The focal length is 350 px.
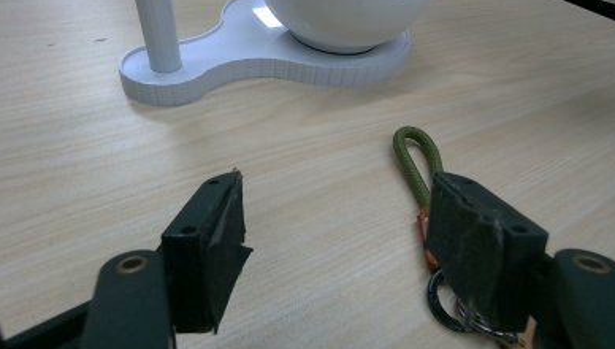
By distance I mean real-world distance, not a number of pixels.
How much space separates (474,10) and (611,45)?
6.23 inches

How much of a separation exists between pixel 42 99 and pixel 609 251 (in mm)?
331

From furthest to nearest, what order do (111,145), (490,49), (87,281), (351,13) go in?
(490,49), (351,13), (111,145), (87,281)

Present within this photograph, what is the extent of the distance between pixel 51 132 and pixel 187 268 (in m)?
0.171

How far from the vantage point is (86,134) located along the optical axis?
0.190 m

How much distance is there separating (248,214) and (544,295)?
0.411 feet

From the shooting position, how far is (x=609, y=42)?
0.405 m

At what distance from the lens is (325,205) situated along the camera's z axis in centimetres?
17.6

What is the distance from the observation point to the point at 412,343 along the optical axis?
133 mm

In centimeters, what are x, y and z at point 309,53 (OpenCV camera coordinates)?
(0.2, -9.2, 26.0)

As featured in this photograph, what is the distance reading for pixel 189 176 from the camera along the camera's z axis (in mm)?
178

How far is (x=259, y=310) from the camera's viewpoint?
13.5 centimetres

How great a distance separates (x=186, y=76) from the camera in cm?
21.8

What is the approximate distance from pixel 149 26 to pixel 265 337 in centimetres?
18.2

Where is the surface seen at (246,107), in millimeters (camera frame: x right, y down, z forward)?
(-40, -44, 226)

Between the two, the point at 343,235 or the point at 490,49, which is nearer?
the point at 343,235

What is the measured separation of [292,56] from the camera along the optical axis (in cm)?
25.3

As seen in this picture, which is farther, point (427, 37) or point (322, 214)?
point (427, 37)

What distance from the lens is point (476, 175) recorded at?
8.12 inches

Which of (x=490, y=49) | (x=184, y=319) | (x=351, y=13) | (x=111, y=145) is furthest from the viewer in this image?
(x=490, y=49)

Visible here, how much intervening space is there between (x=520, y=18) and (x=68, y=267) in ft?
1.701

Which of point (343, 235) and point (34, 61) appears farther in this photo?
point (34, 61)

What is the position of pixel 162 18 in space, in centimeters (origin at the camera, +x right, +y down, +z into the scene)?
(-8.5, -9.1, 19.9)
